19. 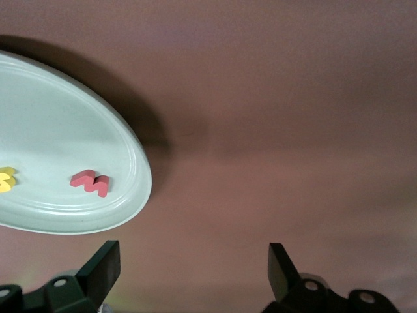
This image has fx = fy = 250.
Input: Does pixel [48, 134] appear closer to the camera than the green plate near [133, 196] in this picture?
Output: yes
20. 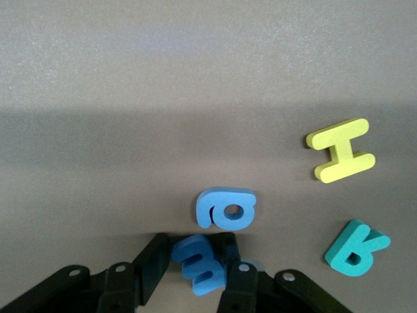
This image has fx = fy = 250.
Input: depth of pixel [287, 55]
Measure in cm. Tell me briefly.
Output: Close to 12.9 cm.
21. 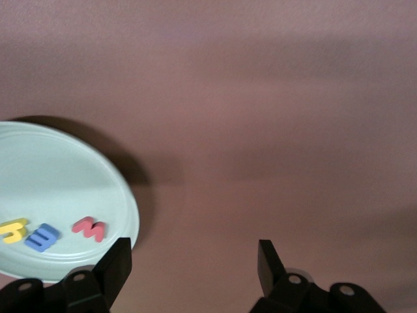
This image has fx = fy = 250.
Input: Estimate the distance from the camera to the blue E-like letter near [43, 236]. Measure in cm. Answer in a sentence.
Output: The blue E-like letter near [43, 236] sits about 28.5 cm away.
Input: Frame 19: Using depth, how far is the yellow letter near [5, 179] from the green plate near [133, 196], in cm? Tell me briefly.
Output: Around 11.4 cm, point to point.
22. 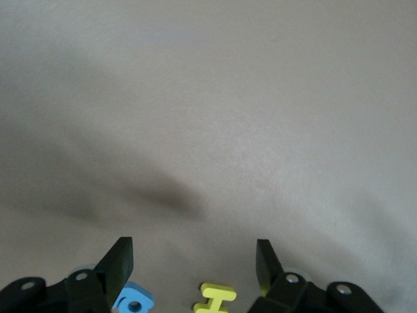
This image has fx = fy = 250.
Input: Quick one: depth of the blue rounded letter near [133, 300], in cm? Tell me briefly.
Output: 19.9 cm or so.
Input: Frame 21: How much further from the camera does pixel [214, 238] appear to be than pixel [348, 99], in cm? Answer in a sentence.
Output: Pixel [214, 238] is farther by 7.0 cm.
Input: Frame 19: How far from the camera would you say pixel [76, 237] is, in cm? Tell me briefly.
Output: Around 32.9 cm.
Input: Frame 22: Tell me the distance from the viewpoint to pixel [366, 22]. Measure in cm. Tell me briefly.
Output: 21.6 cm from the camera.
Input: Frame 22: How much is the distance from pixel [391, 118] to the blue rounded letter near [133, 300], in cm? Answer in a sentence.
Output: My estimate is 28.1 cm.
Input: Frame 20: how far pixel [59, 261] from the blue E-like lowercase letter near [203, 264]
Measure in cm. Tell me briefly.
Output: About 8.8 cm, straight-line.
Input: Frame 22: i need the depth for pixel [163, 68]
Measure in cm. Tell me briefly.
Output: 18.3 cm or so.
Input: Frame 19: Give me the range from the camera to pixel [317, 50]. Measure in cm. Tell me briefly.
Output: Roughly 17.0 cm.
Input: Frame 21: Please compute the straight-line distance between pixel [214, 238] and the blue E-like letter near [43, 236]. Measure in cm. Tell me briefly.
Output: Best guess: 19.8 cm.
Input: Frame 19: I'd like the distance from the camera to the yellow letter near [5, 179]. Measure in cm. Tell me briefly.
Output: 22.8 cm or so.
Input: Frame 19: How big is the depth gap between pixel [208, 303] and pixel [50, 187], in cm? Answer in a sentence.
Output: The gap is 28.0 cm.
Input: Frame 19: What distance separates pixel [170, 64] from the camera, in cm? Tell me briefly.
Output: Estimated at 17.4 cm.
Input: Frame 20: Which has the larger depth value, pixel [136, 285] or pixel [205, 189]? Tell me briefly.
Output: Pixel [205, 189], I'd say.
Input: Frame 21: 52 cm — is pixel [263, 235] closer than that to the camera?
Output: yes
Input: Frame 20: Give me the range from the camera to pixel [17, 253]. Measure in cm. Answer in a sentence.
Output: Pixel [17, 253] sits about 14.9 cm away.
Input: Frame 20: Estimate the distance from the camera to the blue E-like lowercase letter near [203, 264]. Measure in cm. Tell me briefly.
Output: About 14.8 cm from the camera.
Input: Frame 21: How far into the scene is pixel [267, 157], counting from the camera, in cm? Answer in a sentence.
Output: The camera is 26.8 cm from pixel [267, 157].
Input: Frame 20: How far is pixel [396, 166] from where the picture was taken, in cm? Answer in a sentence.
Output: It's about 14.7 cm away.
